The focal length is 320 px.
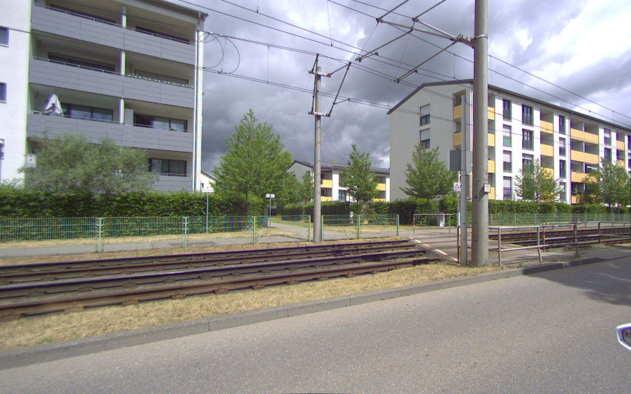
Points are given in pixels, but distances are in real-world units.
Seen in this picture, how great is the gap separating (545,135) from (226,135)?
3939 centimetres

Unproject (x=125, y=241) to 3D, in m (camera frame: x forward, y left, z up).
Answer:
(11.67, 6.93, -1.48)

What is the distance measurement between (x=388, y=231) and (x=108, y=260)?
11.9m

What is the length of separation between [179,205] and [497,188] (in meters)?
31.9

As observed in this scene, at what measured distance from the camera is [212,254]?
34.3ft

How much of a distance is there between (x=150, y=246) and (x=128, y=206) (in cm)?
556

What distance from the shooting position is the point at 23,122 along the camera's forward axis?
1650cm

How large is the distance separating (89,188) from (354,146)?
18.8 m

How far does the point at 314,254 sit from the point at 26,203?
12.5m

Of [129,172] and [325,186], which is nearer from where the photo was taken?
[129,172]

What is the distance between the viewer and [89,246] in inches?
402

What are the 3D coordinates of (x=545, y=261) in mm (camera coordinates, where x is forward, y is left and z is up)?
(7553, -5319, -1401)

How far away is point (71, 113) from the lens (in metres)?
17.7

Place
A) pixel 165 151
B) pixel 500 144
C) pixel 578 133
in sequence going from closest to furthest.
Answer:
pixel 165 151 → pixel 500 144 → pixel 578 133

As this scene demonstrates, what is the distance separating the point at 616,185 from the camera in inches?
1591

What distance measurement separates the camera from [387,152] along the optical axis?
4286 cm

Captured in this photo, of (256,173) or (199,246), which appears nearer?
(199,246)

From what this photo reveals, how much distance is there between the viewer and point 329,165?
54.5 m

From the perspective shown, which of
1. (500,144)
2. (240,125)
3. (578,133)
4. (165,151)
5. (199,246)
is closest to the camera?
(199,246)

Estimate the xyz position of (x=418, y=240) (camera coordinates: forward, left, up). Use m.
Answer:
(12.99, -4.04, -1.58)

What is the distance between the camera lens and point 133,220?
15.4m

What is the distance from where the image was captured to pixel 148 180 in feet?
53.2
